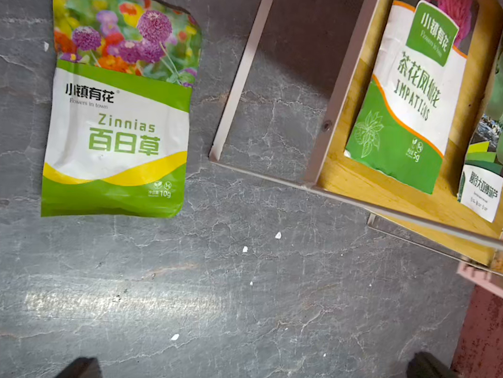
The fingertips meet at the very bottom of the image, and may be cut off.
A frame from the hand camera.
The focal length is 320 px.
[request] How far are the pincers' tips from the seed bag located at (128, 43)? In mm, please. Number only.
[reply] 259
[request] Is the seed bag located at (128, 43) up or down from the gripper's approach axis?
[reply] up
